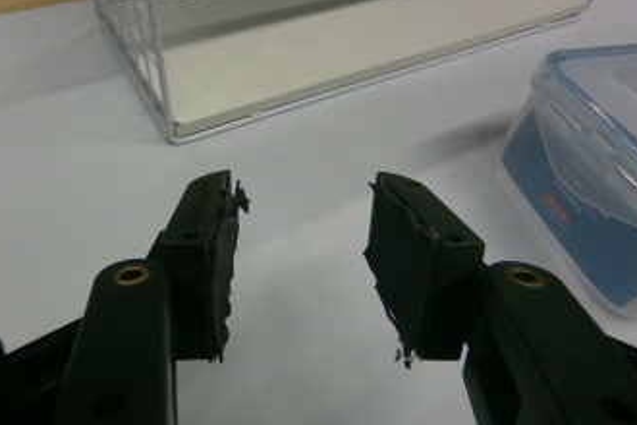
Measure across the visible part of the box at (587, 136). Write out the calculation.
Actual span ≈ 11.4 cm
Endpoints: (587, 49), (587, 283)
Span in pixels = 283 - 49 = 234 px
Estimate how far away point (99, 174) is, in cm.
23.0
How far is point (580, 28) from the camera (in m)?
0.368
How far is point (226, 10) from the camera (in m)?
0.326
